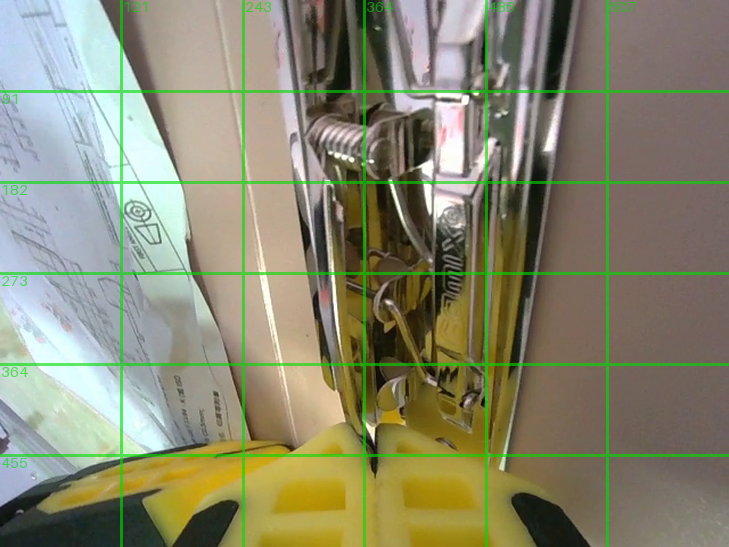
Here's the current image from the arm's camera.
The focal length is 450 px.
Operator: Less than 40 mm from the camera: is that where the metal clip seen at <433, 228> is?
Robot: No
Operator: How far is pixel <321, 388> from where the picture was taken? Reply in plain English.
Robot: Looks like 107 mm.
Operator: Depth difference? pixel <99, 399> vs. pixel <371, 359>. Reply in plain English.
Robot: 138 mm.
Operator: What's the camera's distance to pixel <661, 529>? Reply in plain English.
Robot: 69 mm from the camera.
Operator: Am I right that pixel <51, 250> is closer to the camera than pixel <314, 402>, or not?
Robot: No
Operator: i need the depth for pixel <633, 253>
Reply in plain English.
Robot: It's 52 mm away.
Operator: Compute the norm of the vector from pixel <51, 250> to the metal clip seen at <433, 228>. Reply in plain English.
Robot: My estimate is 161 mm.
